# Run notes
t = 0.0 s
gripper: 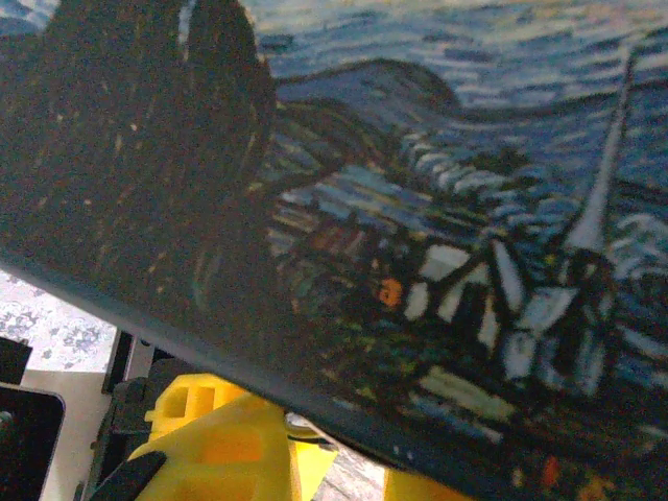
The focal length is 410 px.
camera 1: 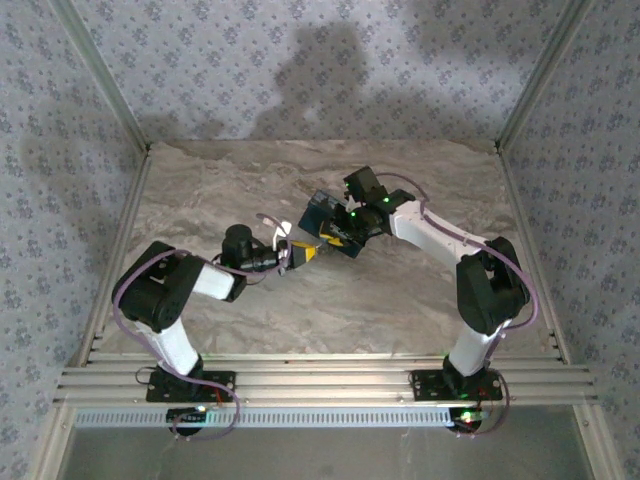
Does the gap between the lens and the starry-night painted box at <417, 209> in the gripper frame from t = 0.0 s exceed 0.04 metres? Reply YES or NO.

YES.

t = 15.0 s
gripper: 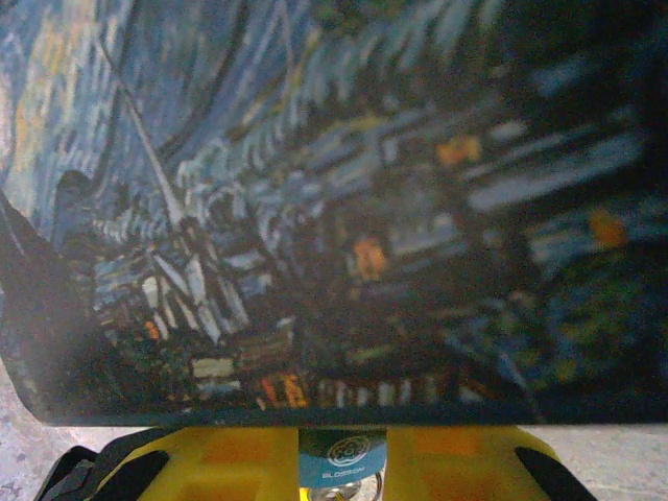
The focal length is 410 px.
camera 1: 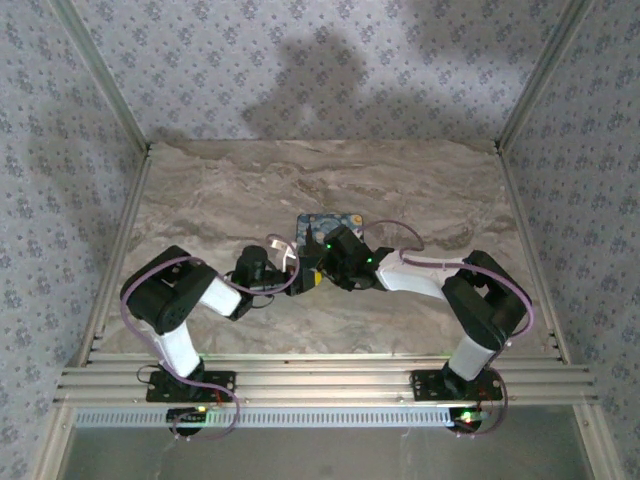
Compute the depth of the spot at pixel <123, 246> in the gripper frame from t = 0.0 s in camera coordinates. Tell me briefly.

Approximately 0.065 metres.

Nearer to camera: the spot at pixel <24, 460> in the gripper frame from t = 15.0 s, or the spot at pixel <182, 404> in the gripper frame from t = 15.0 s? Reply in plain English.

the spot at pixel <182, 404> in the gripper frame from t = 15.0 s

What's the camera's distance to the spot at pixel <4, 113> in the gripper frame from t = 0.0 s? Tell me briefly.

Its depth is about 0.070 metres.

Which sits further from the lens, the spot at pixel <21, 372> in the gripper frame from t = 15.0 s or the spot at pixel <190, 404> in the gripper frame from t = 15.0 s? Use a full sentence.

The spot at pixel <21, 372> in the gripper frame from t = 15.0 s is the more distant one.

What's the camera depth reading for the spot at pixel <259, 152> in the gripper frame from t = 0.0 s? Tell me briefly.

Around 0.064 metres.

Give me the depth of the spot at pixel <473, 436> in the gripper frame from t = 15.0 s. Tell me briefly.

Roughly 0.067 metres.

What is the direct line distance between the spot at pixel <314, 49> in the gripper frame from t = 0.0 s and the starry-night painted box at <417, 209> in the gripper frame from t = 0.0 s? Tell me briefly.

About 0.030 metres.

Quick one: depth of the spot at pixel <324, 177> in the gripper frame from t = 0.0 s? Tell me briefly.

Approximately 0.062 metres.

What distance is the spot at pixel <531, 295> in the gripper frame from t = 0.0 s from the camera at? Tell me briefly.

It's 0.055 metres away.

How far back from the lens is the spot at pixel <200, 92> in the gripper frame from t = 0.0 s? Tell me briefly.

0.066 metres.

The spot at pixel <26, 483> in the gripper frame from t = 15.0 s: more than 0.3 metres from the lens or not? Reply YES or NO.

YES.

